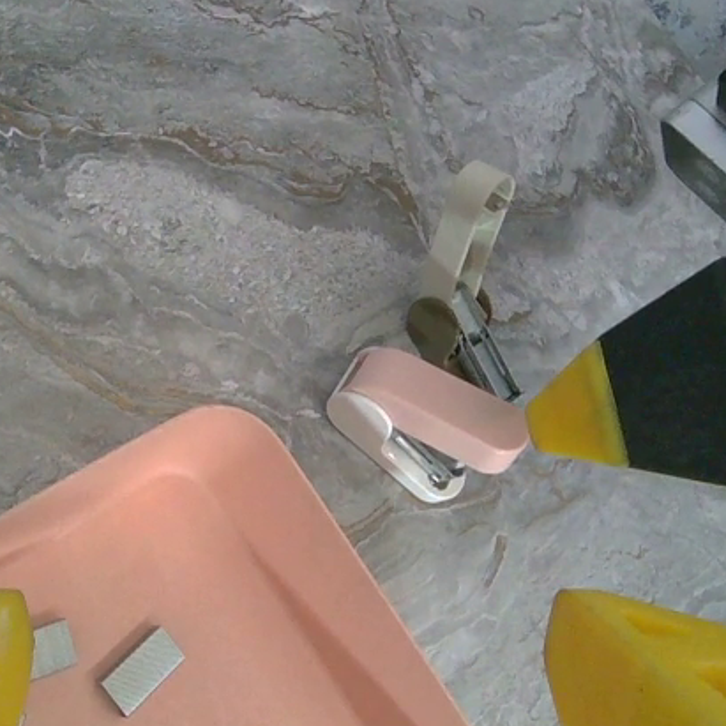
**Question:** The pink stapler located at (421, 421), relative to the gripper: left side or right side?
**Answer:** My answer: right.

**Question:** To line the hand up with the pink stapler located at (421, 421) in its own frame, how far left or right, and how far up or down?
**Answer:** It's 4.7 centimetres to the right and 4.9 centimetres down.

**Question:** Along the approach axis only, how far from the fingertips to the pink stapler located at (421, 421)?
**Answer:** Roughly 14.2 centimetres.

